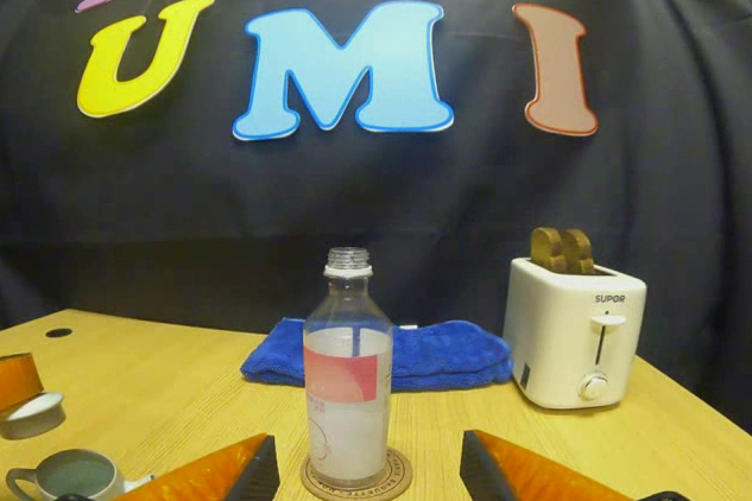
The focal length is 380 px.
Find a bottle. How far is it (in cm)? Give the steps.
Pixel: (348, 382)
Edge pixels: (304, 368), (391, 368)
Apparent span = 391 - 304 = 87 px
Real span: about 5.2 cm
Depth = focal length * real span / apparent span = 380 * 5.2 / 87 = 22.7 cm
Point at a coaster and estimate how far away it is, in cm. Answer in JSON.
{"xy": [361, 495], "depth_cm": 22.9}
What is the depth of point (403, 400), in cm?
39.6
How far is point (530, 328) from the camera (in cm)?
38.5
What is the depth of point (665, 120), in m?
0.46
